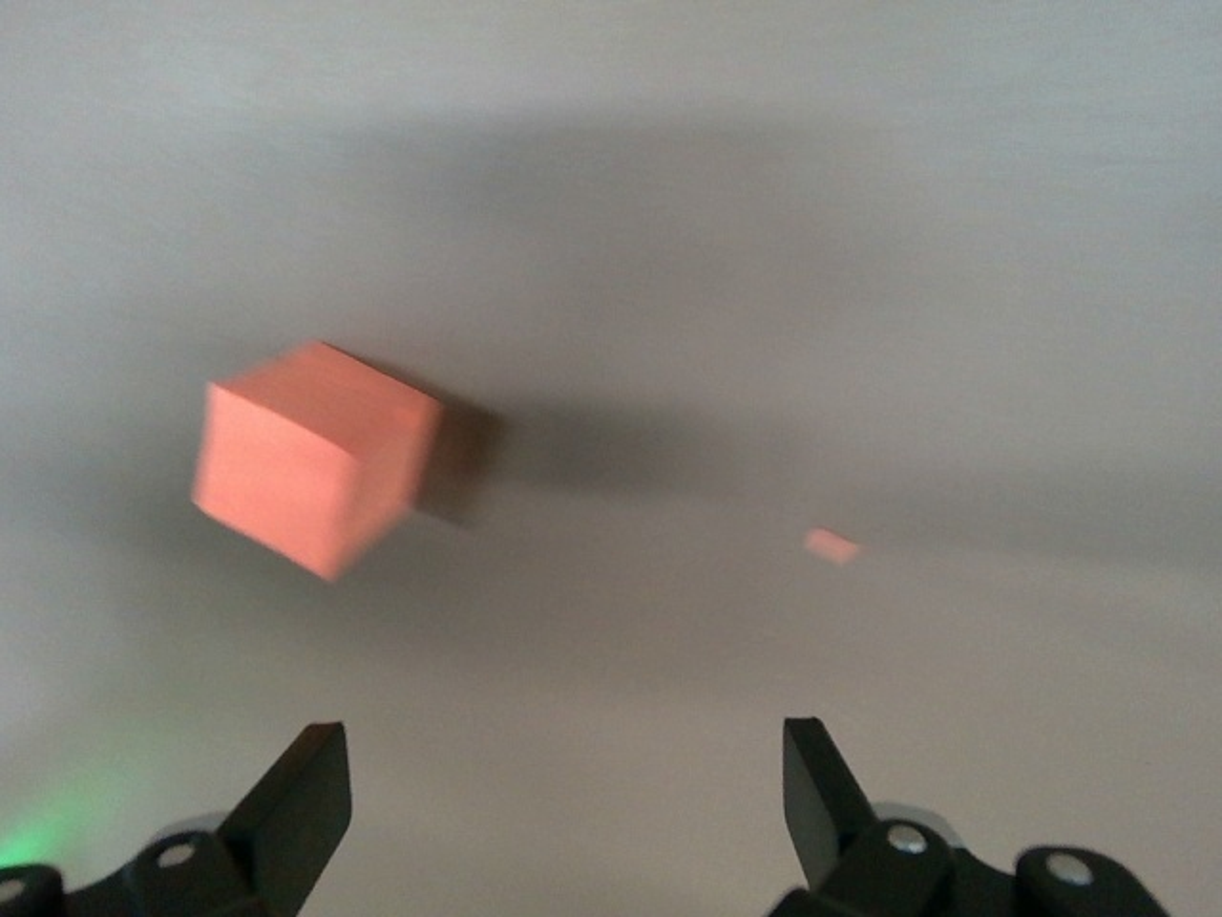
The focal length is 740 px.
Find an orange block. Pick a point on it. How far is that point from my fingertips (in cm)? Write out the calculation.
Where the fingertips would meet: pixel (567, 730), depth ≈ 16.4 cm
Orange block: pixel (316, 440), depth ≈ 25.2 cm
Forward = object depth - fingertip depth = 25.2 - 16.4 = 8.8 cm
Right of the fingertips ≈ -9.2 cm
Down from the fingertips ≈ -6.7 cm
Distance = √(forward² + right² + down²) = √(8.8² + (-9.2)² + (-6.7)²) = 14.4 cm
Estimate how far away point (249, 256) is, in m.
0.309
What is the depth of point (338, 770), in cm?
14.6
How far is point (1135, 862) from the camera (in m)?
0.308
